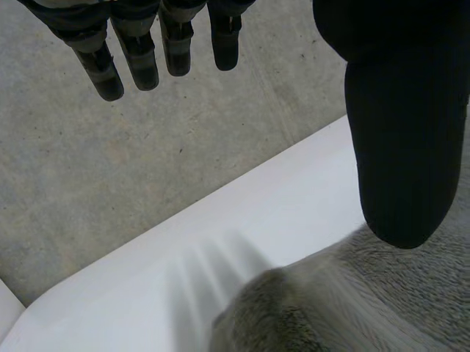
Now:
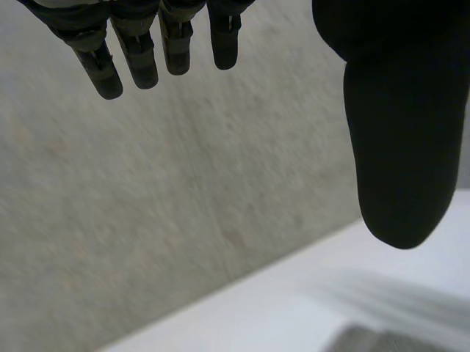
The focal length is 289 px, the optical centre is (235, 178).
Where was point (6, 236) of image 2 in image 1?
[37, 108]
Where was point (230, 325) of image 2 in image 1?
[304, 170]
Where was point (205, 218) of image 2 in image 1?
[252, 73]
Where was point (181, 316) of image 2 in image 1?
[241, 180]
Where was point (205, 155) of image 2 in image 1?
out of view
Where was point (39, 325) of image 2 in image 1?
[98, 200]
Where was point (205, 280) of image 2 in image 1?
[261, 144]
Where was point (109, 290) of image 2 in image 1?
[160, 160]
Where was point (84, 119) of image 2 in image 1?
out of view
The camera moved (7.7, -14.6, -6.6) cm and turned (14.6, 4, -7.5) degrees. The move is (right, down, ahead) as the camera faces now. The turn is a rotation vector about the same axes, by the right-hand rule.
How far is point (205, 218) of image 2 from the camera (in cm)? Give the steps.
In image 1: (252, 73)
Lens distortion: small
With the camera's turn undone = (252, 73) rotated by (-14.6, -4, 7.5) degrees = (239, 152)
Parallax in y = 152 - 218 = -66 px
Pixels from centre = 152 - 178 = -26 px
Depth = (focal length * move down - pixels from centre * move ahead) / parallax = (289 * (-14.6) - (-26) * (-6.6)) / (-66) = (-4219.4 - 171.6) / (-66) = -4391 / (-66) = 66.5 cm
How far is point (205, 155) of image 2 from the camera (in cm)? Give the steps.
In image 1: out of view, so can't triangulate
Depth ~ 66.6 cm
